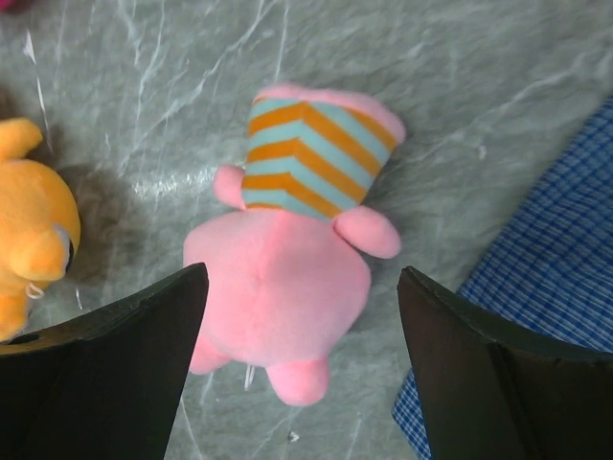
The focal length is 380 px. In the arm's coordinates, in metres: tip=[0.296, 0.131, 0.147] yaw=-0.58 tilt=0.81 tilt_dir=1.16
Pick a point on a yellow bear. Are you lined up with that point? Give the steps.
Yellow bear: pixel (39, 215)
Where the gripper would land if lowered straight down: (327, 250)
Offset right in the image ≈ -0.199 m
Offset up in the image ≈ 0.019 m
Image right, in the arm's axes = (cos(yaw), sin(yaw)) = (cos(-0.58), sin(-0.58)) = (0.836, -0.548)
Image up, in the arm's axes = (-sin(yaw), cos(yaw)) = (0.548, 0.836)
Move = offset right × image right + offset up × image up = -0.199 × (0.836, -0.548) + 0.019 × (0.548, 0.836) = (-0.156, 0.125) m
Goal = tip + move = (0.296, 0.131) + (-0.156, 0.125) = (0.140, 0.256) m
Distance to move = √((-0.156)² + 0.125²) = 0.200 m
Lined up (within 0.02 m)? 0.200 ≥ 0.02, so no
